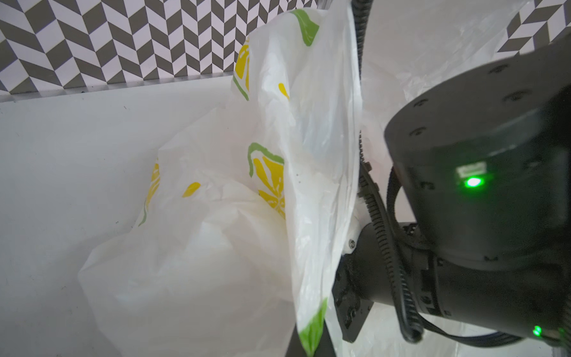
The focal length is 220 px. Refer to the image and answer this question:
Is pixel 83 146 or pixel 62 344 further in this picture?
pixel 83 146

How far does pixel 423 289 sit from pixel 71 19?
0.44 metres

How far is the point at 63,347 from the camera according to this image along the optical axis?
6.51 inches

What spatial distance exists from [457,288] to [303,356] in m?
0.09

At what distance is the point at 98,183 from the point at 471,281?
333 millimetres

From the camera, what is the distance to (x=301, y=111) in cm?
10.2

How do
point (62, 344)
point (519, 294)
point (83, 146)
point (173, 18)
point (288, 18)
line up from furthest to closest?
point (173, 18)
point (83, 146)
point (62, 344)
point (288, 18)
point (519, 294)

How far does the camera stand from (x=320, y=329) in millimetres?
71

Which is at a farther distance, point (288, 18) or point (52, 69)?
point (52, 69)

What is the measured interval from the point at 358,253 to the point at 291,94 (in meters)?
0.10

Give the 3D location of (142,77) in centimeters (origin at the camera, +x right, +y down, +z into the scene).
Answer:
(-22.7, -14.9, 37.8)

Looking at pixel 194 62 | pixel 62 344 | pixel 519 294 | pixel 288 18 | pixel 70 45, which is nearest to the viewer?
pixel 519 294

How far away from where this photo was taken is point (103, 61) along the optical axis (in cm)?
33.4

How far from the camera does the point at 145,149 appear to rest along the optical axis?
0.29 metres

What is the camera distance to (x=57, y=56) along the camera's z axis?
0.993ft

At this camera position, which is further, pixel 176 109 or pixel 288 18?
pixel 176 109

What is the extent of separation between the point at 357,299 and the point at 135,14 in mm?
425

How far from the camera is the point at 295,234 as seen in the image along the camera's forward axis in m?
0.08

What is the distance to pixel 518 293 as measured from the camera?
0.08 meters

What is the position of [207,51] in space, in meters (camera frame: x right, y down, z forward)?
(-0.139, -0.214, 0.421)

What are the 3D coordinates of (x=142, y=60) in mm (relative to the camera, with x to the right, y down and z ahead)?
(-218, -167, 364)

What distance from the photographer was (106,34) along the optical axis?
31.9cm

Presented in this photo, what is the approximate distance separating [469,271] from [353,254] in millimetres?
65
